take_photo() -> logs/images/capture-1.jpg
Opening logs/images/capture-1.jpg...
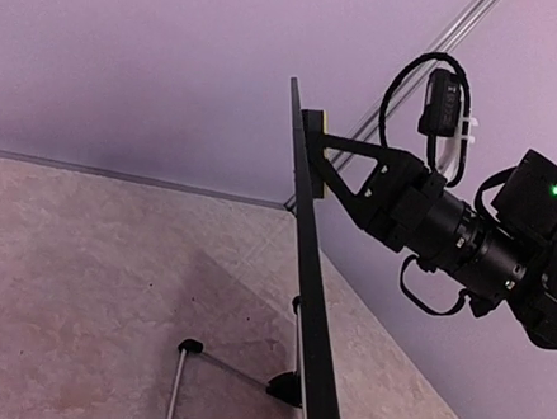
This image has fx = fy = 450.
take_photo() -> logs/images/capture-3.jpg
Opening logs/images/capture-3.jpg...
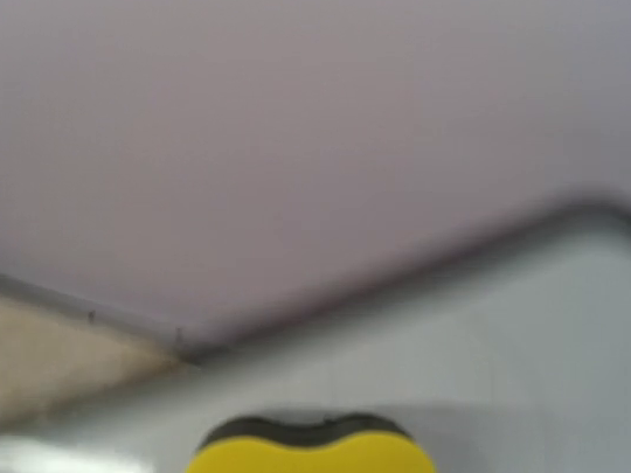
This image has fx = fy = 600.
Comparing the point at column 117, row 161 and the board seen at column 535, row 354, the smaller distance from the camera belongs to the board seen at column 535, row 354.
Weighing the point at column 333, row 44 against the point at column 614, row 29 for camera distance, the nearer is the point at column 614, row 29.
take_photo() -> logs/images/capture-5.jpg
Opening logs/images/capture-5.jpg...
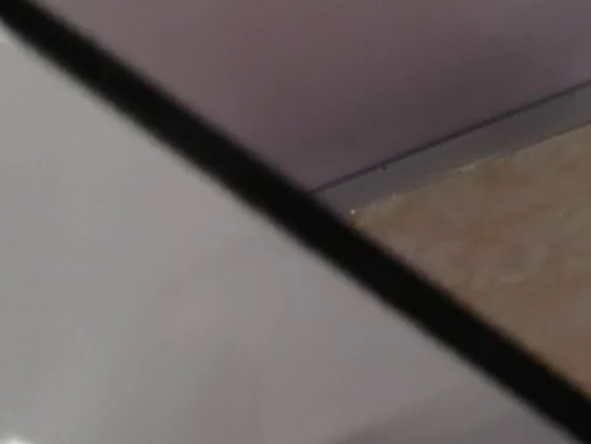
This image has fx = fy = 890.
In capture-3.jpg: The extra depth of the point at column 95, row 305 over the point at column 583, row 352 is 45 cm.
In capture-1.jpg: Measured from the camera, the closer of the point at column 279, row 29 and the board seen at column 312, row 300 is the board seen at column 312, row 300.
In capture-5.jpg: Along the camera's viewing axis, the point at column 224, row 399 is 10 cm out.
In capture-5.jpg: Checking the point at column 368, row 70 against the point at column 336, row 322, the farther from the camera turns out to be the point at column 368, row 70.
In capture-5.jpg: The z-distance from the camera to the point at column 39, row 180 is 10 cm.
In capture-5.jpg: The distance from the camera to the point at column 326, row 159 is 36 cm.
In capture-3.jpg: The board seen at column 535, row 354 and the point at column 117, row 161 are 38 cm apart.
